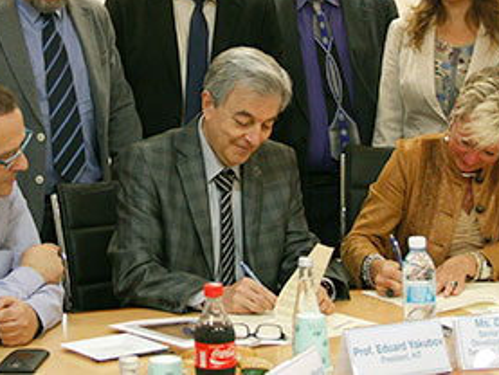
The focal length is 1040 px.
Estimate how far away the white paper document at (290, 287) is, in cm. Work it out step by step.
Endpoints: (329, 246), (278, 323)
Actual span ≈ 22.3 cm
Span in pixels = √((329 - 278)² + (323 - 246)²) = 92 px
Distance from the camera = focal length · actual span / span in pixels = 1040 · 22.3 / 92 = 252.1 cm
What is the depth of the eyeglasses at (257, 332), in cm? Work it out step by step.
Endpoints: (234, 334), (287, 334)
Actual span ≈ 12.5 cm
Span in pixels = 287 - 234 = 53 px
Distance from the camera = focal length · actual span / span in pixels = 1040 · 12.5 / 53 = 245.3 cm
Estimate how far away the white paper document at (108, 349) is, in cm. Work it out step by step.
Endpoints: (62, 345), (168, 350)
Actual span ≈ 24.4 cm
Span in pixels = √((168 - 62)² + (350 - 345)²) = 106 px
Distance from the camera = focal length · actual span / span in pixels = 1040 · 24.4 / 106 = 239.4 cm
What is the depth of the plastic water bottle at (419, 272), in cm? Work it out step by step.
Endpoints: (417, 235), (420, 319)
Actual span ≈ 20.6 cm
Span in pixels = √((420 - 417)² + (319 - 235)²) = 84 px
Distance from the camera = focal length · actual span / span in pixels = 1040 · 20.6 / 84 = 255.0 cm
